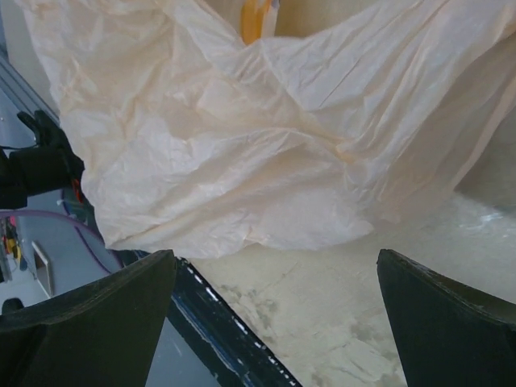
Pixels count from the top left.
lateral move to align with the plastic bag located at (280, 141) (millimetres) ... 3 to the right
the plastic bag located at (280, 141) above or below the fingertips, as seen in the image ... above
